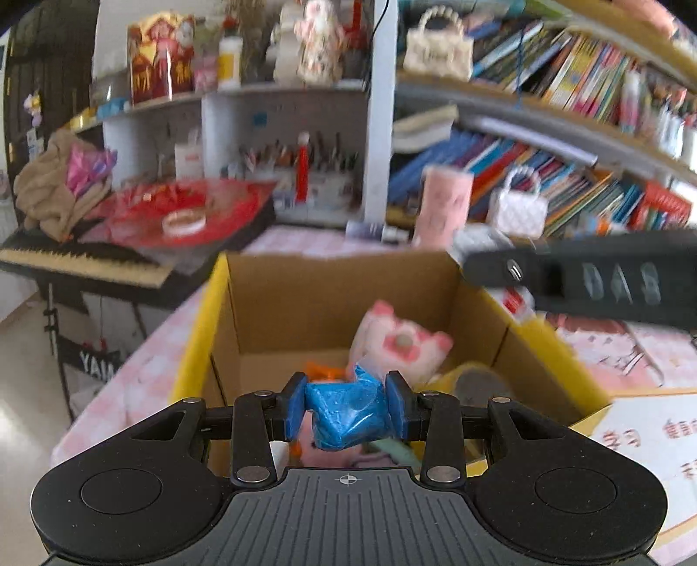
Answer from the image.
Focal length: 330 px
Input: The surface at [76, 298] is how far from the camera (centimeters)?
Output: 106.2 centimeters.
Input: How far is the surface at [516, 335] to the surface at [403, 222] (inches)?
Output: 17.7 inches.
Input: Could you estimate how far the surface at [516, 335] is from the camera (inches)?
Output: 9.2 inches.
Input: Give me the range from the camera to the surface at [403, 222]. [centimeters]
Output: 64.3 centimeters.
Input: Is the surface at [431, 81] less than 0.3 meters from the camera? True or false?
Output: False.
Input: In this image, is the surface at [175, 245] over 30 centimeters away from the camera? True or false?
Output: True.
